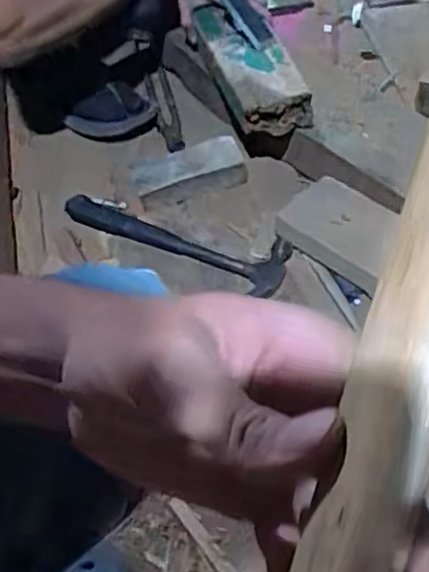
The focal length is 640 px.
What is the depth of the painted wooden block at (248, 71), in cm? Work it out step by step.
Endpoints: (208, 3), (278, 137)
Physical span ≈ 22.4 cm
Span in pixels = √((278 − 208)² + (137 − 3)²) = 151 px
Distance from the camera = focal length × physical span ÷ span in pixels = 640 × 22.4 ÷ 151 = 94.9 cm
